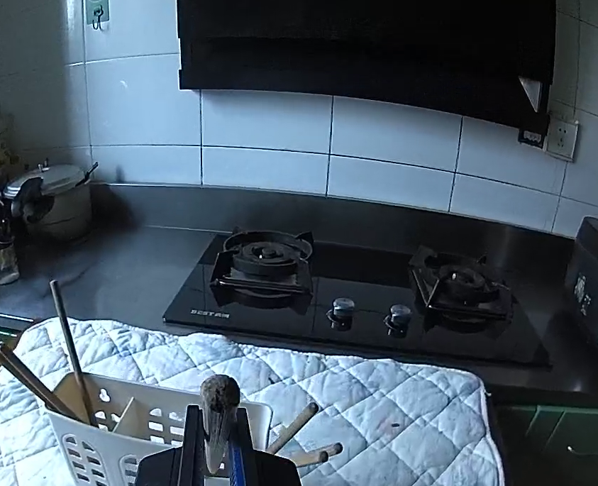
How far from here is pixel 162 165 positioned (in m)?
1.125

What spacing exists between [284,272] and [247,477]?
80.7cm

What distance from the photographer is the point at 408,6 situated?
0.850 m

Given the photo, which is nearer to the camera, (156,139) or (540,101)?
(540,101)

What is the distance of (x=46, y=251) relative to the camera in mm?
960

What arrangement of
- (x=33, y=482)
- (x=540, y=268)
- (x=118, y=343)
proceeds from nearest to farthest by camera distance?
1. (x=33, y=482)
2. (x=118, y=343)
3. (x=540, y=268)

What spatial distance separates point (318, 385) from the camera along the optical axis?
582 millimetres

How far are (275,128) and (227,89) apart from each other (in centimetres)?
15.7

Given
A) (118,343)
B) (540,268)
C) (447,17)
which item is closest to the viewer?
(118,343)

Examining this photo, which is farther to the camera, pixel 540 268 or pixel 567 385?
pixel 540 268

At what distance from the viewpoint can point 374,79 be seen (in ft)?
3.101

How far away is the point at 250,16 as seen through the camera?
0.885 meters

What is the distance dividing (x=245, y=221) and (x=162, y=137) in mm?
314

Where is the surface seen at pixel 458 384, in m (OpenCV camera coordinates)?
(0.248, 0.200, 0.605)

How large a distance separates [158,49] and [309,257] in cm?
65.3

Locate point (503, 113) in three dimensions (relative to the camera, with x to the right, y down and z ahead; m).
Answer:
(0.498, -0.319, 0.939)

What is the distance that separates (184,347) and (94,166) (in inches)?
27.99

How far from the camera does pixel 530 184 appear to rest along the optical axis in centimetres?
105.2

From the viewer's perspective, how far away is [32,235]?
98.0cm

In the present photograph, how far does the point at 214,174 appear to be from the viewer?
1128 millimetres

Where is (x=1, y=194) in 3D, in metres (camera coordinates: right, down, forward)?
(-0.671, -0.139, 0.835)

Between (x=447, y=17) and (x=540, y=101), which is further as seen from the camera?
(x=540, y=101)

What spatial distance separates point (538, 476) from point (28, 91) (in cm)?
161.2
